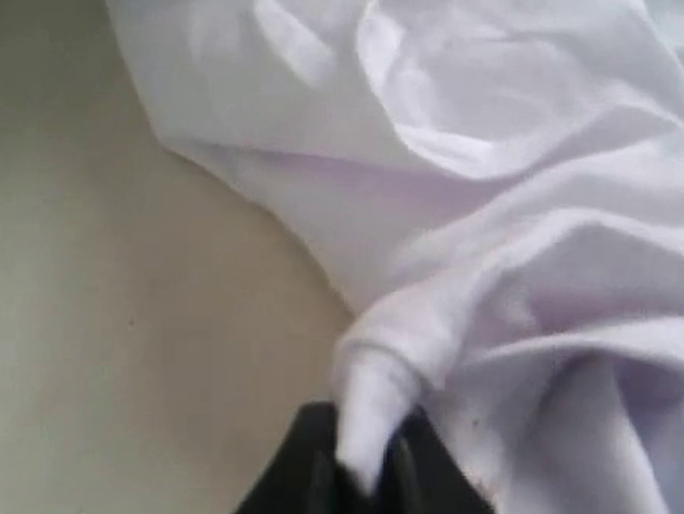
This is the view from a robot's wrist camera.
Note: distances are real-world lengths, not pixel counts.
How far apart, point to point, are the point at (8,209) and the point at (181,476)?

About 0.114 m.

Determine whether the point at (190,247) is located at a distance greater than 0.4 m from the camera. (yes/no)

No.

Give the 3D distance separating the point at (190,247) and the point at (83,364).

About 0.049 m.

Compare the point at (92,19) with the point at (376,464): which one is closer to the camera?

The point at (376,464).

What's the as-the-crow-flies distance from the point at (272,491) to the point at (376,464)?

About 0.015 m.

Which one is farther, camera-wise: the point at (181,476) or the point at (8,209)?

The point at (8,209).

